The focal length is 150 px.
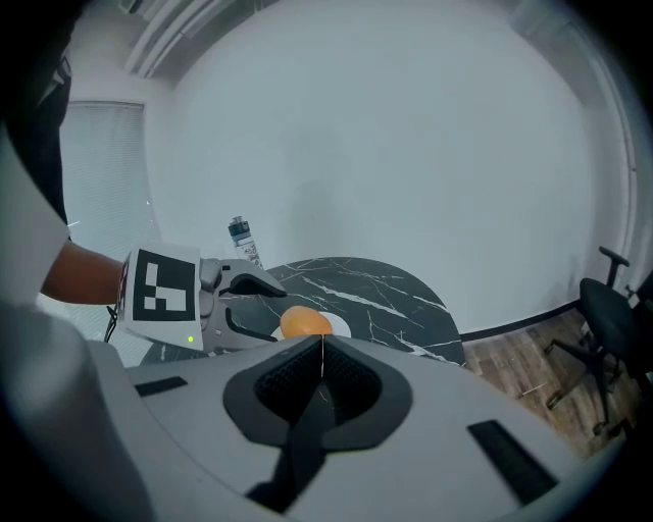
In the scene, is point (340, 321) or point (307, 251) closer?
point (340, 321)

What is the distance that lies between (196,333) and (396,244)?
0.737 metres

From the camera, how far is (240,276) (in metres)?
0.184

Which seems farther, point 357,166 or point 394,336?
point 357,166

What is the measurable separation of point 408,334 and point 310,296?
0.848 feet

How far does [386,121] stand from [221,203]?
1017 millimetres

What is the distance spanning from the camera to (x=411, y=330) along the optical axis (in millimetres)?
227

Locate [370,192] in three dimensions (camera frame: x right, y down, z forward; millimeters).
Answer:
(194, -292, 631)

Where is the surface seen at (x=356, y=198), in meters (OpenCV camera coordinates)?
(0.134, -0.271, 0.657)

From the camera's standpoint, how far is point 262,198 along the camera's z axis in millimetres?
775

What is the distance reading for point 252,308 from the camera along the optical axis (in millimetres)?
407

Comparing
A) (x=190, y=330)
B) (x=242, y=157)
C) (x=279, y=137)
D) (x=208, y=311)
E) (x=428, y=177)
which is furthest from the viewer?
(x=242, y=157)

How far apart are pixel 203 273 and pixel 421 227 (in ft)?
2.470

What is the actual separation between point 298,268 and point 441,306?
0.519 metres

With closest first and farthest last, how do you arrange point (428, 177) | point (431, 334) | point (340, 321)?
point (431, 334) < point (340, 321) < point (428, 177)

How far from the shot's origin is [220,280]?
15.9 cm

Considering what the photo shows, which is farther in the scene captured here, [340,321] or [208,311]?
[340,321]

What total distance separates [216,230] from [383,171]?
3.564 ft

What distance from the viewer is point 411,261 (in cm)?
68.8

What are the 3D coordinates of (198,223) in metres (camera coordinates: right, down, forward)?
(-0.980, -0.268, 0.968)

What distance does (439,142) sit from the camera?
0.467 metres

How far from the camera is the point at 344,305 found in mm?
337

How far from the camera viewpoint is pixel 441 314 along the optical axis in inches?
9.30
